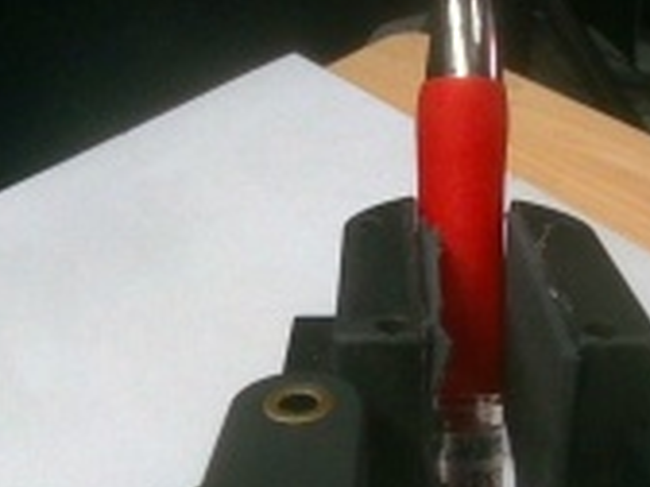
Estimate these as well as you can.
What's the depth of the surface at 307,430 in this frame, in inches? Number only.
2.7

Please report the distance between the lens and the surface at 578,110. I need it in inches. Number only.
19.4

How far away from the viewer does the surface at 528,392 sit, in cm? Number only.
8.8

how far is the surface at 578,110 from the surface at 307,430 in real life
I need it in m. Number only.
0.461

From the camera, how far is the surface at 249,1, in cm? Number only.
77.3

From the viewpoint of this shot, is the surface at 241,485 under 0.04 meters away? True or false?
false

